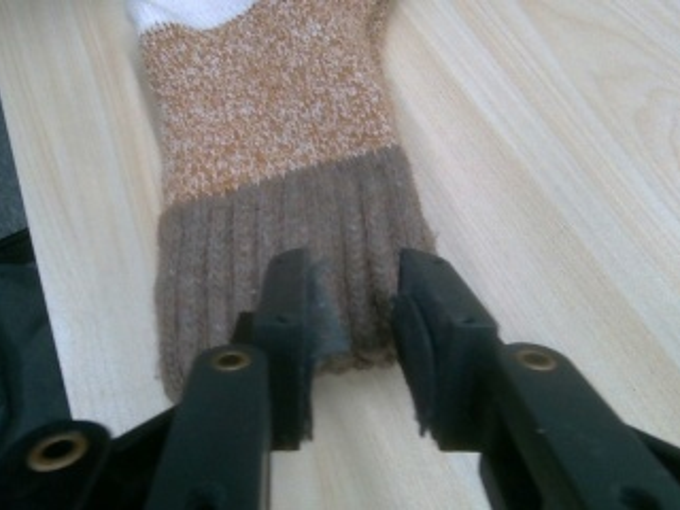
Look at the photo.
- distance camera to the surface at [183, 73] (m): 0.180
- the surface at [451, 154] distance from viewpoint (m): 0.189
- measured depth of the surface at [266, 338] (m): 0.075
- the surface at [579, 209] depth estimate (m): 0.179
